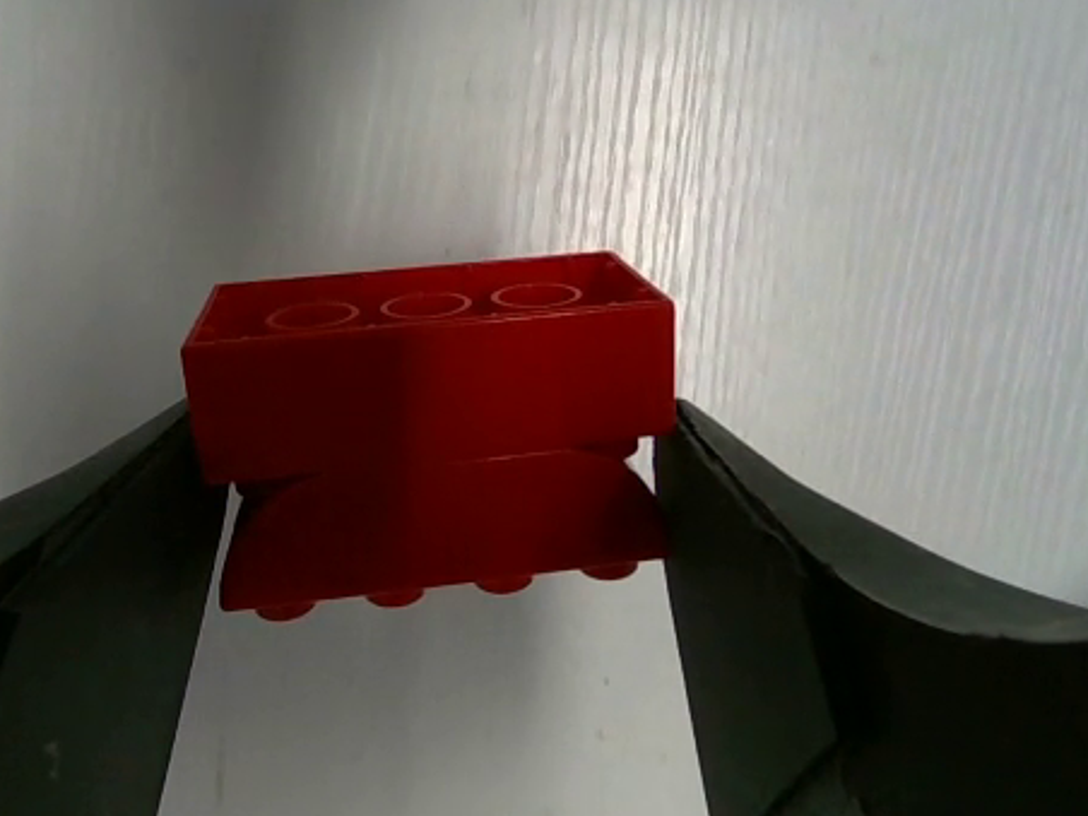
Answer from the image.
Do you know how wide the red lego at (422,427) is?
6.2 centimeters.
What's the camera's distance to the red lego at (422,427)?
12.4 centimeters.
